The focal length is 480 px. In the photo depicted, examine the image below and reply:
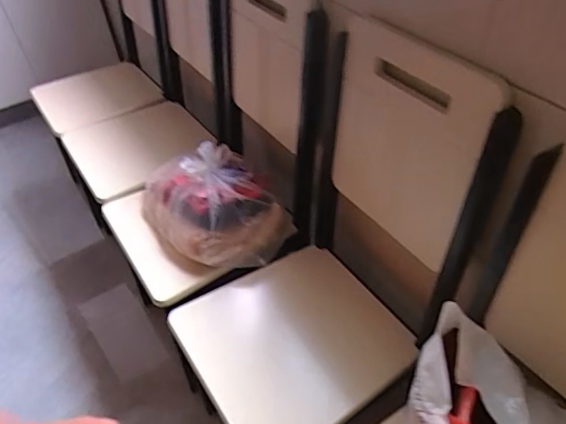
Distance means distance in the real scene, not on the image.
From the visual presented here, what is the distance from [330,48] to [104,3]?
56.87 inches

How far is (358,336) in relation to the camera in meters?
0.927

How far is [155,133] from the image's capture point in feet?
4.796

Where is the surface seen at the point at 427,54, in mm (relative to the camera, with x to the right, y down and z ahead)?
(200, -219, 668)

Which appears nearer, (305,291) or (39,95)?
(305,291)

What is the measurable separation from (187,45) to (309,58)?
1.647 feet

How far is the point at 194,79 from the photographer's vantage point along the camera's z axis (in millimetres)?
1356

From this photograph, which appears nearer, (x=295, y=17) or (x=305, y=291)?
(x=295, y=17)

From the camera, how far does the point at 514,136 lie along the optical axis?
596 millimetres

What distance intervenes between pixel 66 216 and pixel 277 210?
1.180 meters

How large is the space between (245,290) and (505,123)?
611mm

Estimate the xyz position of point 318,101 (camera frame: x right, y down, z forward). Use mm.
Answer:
(74, -231, 1012)

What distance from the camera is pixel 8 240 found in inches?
73.38

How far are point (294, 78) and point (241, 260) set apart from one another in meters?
0.398

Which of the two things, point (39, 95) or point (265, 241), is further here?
point (39, 95)

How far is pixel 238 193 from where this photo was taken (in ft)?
3.349

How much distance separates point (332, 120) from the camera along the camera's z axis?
102.8 centimetres

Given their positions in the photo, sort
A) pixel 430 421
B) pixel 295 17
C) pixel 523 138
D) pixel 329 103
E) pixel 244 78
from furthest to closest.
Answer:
1. pixel 244 78
2. pixel 329 103
3. pixel 295 17
4. pixel 523 138
5. pixel 430 421

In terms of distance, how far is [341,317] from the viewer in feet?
3.140

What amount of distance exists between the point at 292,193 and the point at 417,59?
67.1 cm

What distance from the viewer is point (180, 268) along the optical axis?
1.042 meters

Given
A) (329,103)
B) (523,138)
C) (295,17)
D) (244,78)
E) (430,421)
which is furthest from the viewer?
(244,78)

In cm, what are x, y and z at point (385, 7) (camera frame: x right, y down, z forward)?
(17.4, -34.5, 81.2)
